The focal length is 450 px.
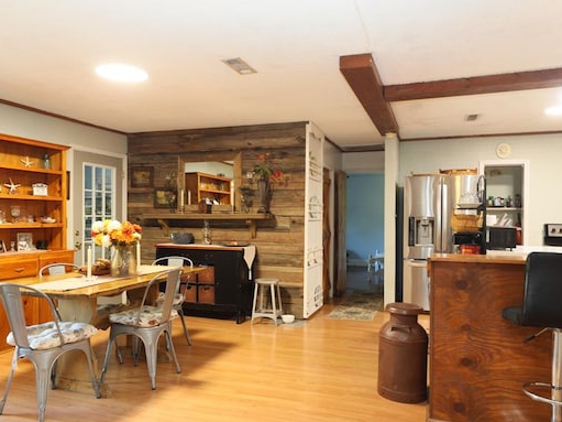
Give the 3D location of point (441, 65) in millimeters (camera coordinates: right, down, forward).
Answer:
(1175, -1062, 3368)

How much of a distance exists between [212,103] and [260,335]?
2.42 m

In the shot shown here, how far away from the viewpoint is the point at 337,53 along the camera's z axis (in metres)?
3.10

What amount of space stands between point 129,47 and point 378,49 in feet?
5.42

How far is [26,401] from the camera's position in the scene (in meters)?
3.02

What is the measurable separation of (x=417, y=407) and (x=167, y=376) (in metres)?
1.86

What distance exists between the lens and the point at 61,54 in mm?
3156

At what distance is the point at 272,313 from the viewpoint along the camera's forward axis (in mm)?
5320

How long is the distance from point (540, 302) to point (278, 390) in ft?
6.11

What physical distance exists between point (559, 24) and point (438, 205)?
3.25 m

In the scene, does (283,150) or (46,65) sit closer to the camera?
(46,65)

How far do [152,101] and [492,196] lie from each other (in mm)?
4748

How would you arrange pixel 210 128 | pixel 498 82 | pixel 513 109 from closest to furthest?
1. pixel 498 82
2. pixel 513 109
3. pixel 210 128

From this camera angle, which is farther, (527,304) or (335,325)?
(335,325)

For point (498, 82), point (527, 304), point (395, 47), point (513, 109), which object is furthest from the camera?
point (513, 109)

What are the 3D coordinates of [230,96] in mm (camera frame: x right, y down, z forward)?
(-471, -1061, 4238)

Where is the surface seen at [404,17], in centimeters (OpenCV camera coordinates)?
(68, -107, 255)

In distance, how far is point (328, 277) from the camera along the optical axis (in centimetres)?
689

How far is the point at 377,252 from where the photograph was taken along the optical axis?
1068 centimetres

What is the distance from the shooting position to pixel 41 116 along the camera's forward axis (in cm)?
481

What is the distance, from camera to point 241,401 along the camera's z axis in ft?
10.0

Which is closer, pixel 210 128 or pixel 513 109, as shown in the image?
pixel 513 109

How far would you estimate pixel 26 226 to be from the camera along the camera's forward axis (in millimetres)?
4612
